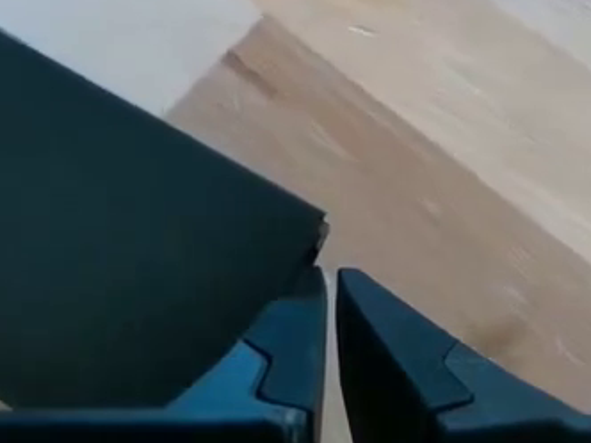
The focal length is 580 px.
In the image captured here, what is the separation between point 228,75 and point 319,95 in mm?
25

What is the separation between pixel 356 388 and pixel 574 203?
0.301 ft

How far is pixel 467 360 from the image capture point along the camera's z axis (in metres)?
0.070

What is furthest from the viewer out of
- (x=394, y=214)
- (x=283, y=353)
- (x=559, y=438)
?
(x=394, y=214)

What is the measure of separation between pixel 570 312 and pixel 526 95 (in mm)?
57

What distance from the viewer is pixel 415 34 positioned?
0.157 m

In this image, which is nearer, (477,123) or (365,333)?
(365,333)

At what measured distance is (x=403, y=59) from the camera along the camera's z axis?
15.5 centimetres

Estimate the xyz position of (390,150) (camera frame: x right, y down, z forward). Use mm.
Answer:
(24, -18, 149)

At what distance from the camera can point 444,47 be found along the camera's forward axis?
6.16 inches

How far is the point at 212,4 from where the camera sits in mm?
158

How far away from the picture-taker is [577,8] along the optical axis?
0.160 meters

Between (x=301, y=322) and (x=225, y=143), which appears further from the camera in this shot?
(x=225, y=143)

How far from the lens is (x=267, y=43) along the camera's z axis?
0.510 ft

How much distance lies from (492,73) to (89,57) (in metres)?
0.109

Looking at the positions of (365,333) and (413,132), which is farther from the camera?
(413,132)

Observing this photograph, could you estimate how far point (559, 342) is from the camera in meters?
0.140

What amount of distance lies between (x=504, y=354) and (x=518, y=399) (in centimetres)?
8.1

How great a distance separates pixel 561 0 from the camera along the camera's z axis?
0.526 feet

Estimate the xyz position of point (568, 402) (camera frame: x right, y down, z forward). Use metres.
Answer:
(0.063, 0.042, 0.136)

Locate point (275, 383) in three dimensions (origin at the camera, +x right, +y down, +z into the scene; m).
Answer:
(-0.002, 0.017, 0.063)

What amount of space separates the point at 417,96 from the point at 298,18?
3.9 centimetres

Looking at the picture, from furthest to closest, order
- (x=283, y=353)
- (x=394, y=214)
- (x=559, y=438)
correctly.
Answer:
(x=394, y=214) > (x=283, y=353) > (x=559, y=438)
